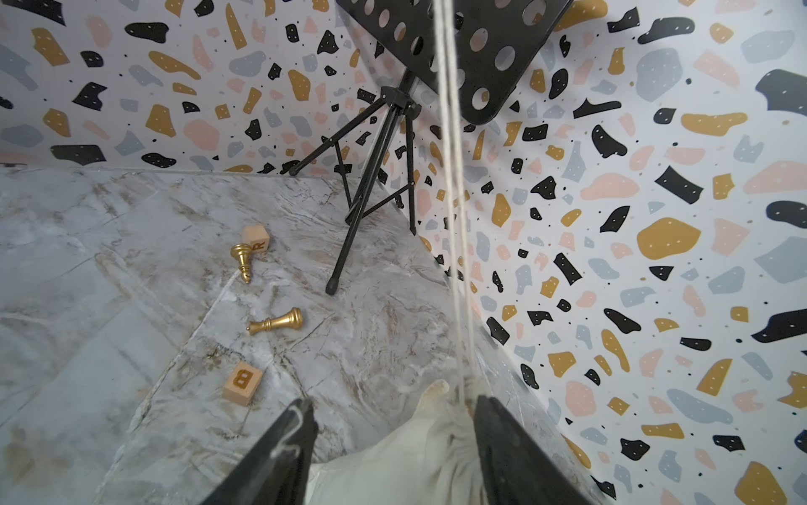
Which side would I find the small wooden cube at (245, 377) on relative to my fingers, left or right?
Left
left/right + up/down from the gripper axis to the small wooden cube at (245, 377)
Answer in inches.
Left: 7 inches, then down: 7 inches
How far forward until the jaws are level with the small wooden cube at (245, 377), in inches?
Approx. 6 inches
